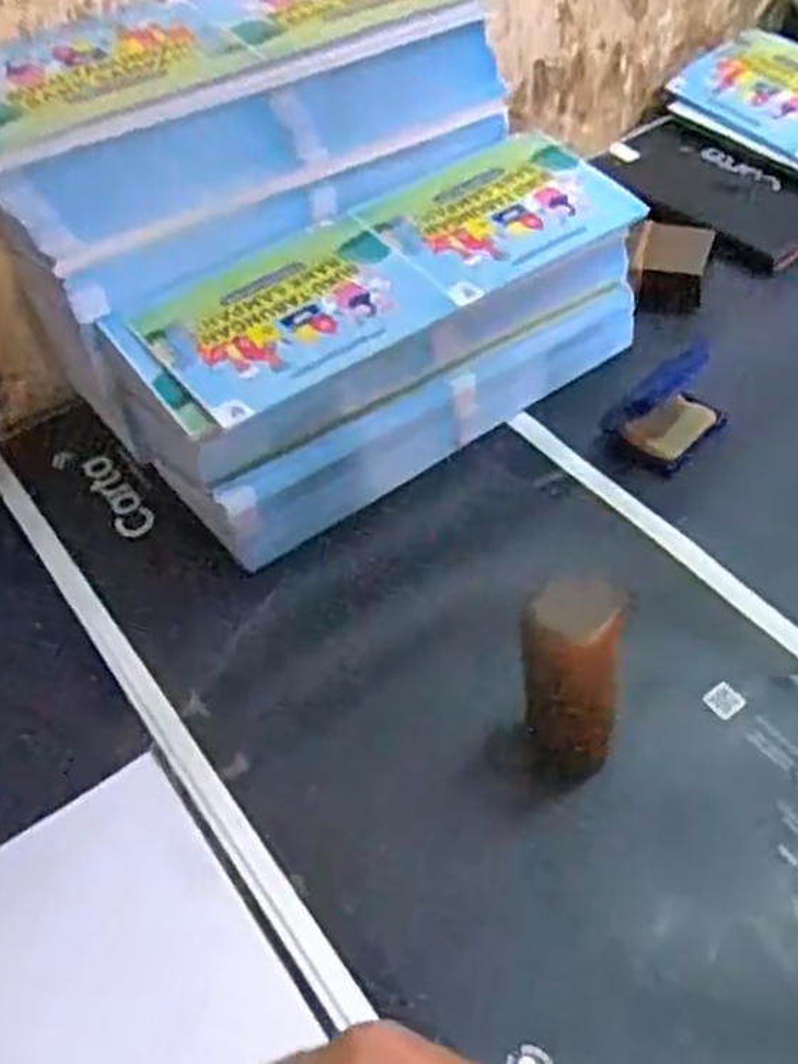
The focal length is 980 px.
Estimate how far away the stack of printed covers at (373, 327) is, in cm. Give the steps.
Edges: (138, 441), (645, 206)
Actual size ≈ 35.9 cm
Size in pixels = √((645 − 138)² + (441 − 206)²) = 559 px
Distance from the camera = focal length × actual size / size in pixels = 980 × 35.9 / 559 = 62.9 cm
